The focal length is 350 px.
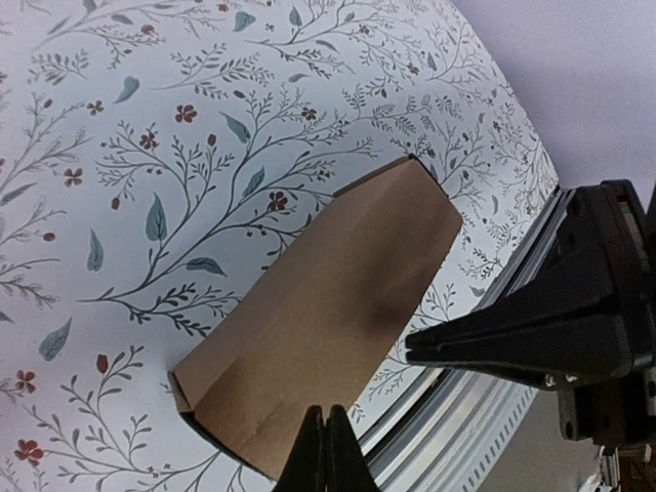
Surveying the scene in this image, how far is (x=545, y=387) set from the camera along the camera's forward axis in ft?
0.40

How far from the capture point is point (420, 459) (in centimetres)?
26.1

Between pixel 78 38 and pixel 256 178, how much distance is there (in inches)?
7.62

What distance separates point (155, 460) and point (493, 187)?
0.44 metres

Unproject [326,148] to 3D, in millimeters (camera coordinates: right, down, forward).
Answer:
(1, -78, 286)

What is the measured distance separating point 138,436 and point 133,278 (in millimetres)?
99

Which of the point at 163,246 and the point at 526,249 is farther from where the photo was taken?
the point at 526,249

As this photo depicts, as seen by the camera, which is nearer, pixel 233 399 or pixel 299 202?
pixel 233 399

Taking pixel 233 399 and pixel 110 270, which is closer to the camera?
pixel 233 399

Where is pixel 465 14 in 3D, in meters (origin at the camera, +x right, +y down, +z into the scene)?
(0.260, -0.417, 0.517)

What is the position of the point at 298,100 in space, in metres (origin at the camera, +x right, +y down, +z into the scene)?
(-0.022, -0.120, 0.284)

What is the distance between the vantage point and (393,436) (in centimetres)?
26.1

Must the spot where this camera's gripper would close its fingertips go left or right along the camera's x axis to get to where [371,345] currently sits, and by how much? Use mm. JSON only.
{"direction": "right", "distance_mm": 21}

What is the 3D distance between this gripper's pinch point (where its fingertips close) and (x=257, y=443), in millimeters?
47

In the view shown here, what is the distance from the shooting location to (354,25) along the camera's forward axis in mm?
347

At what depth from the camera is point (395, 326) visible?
161mm

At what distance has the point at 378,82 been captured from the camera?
34.0 cm

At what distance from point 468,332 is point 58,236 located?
0.23 meters

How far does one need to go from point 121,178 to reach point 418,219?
18.8 centimetres

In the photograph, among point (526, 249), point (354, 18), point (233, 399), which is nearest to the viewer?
point (233, 399)

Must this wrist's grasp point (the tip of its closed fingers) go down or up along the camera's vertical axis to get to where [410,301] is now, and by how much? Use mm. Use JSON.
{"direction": "up", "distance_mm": 22}

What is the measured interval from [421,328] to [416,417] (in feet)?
0.27

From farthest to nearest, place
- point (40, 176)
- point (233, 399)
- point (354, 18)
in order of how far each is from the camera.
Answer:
point (354, 18), point (40, 176), point (233, 399)

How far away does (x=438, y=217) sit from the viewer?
0.19 m

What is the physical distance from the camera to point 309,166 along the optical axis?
0.897ft

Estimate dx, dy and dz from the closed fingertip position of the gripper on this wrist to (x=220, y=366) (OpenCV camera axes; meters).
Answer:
(-0.043, -0.001, 0.041)

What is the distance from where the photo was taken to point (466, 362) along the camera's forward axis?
0.360 ft
